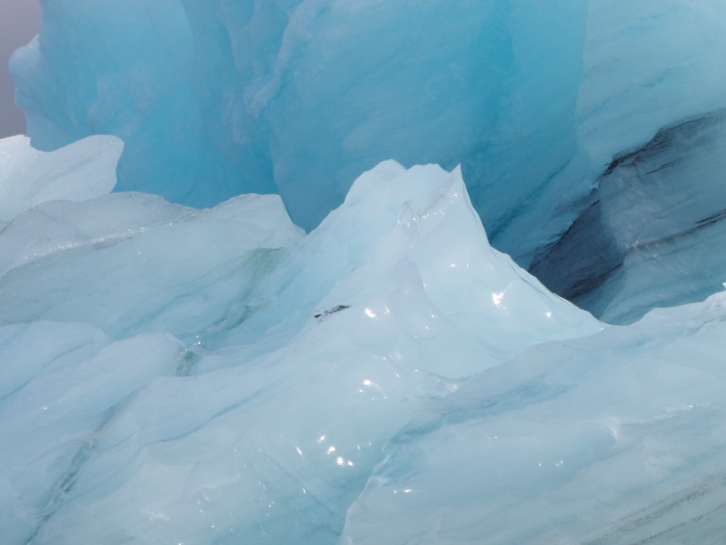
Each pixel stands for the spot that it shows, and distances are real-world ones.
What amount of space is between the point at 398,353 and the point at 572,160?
13.2 feet

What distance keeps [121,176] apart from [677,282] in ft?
20.2

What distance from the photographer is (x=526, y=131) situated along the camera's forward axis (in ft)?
35.2

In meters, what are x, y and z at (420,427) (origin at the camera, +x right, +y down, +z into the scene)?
(0.25, 0.68, 6.21)

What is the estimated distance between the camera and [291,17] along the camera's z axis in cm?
1052

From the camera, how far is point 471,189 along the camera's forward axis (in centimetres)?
1107

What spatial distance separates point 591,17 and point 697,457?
14.5 ft

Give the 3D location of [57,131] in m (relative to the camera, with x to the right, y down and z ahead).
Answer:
(-3.27, -1.51, 14.69)

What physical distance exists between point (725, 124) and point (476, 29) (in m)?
2.12

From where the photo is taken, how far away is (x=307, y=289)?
816 centimetres

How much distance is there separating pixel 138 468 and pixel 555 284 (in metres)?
4.70

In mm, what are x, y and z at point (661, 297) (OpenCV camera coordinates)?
(1882, 158, 9165)

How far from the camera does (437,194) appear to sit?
794 centimetres

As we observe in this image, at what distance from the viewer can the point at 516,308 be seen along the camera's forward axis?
25.6 feet

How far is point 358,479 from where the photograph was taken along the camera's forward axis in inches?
249

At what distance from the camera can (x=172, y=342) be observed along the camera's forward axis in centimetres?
771

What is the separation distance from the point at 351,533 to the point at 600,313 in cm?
417

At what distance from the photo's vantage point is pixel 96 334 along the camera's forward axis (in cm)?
826
